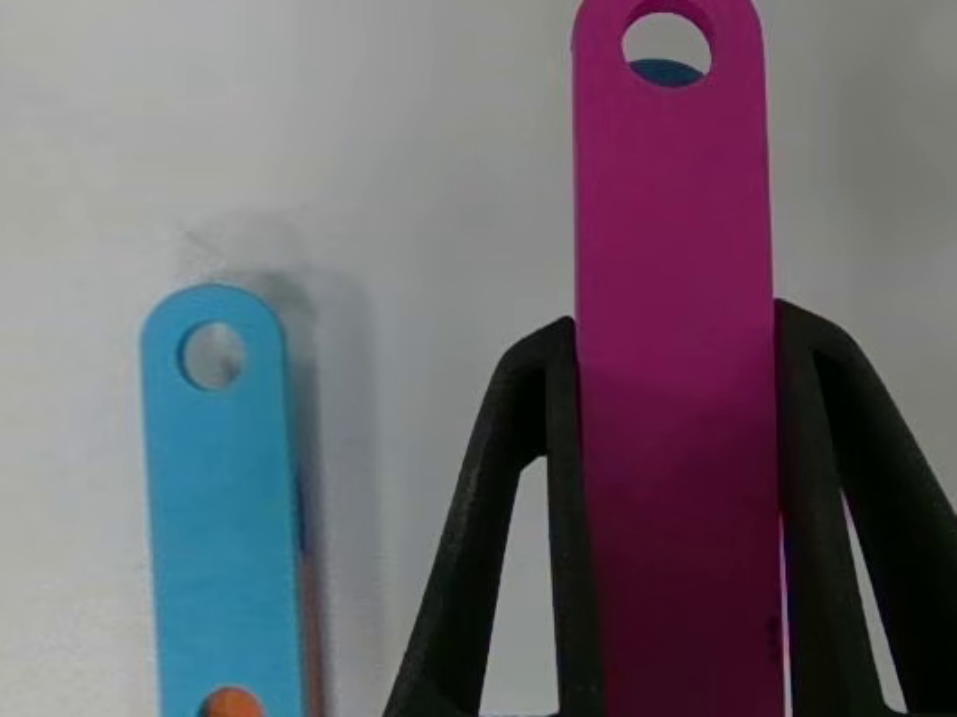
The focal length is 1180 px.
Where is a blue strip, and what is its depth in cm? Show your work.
Position in the image: (222, 486)
Opposite edges: (158, 660), (302, 652)
Span in the image = sqrt((302 - 158)^2 + (660 - 652)^2) = 144 px
Real span: about 2.0 cm
Depth = focal length * real span / span in the image = 1180 * 2.0 / 144 = 16.4 cm
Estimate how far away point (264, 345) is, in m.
0.16
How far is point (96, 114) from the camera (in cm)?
17.4
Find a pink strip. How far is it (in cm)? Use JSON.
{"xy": [672, 197], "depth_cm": 12.1}
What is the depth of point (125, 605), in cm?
17.2
